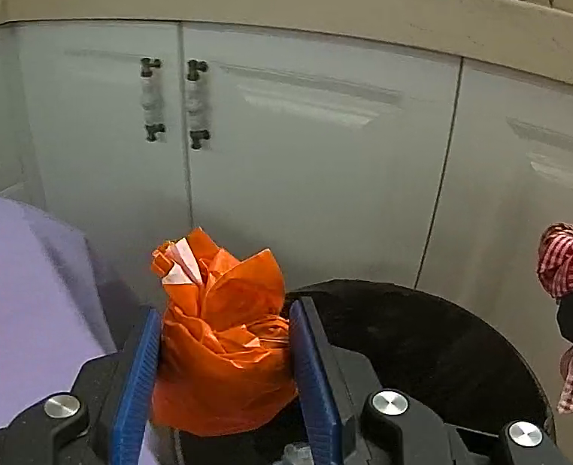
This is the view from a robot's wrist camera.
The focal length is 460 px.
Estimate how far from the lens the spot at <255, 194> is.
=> about 23.6 inches
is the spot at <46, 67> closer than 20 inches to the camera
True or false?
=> false
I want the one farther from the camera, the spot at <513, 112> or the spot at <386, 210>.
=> the spot at <386, 210>
